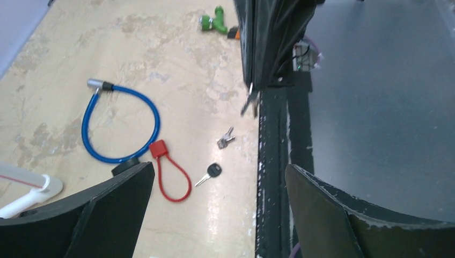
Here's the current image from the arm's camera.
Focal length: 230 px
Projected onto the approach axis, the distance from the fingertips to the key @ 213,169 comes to 7 inches.
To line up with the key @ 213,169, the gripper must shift left.
